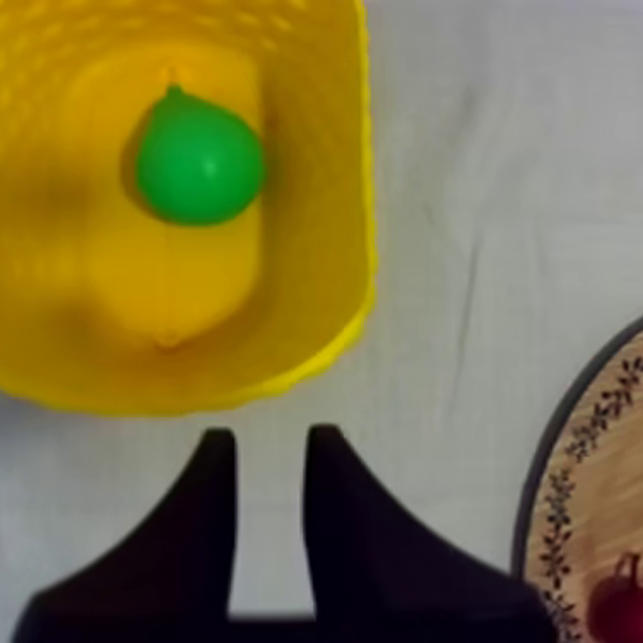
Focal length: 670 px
1. gripper aperture needed for the pear?
I'd say 6.8 centimeters.
2. How far would I have to move to get from the yellow basket at x=29, y=257 to the pear at x=197, y=159 in a straight line?
Just about 10.3 centimeters.
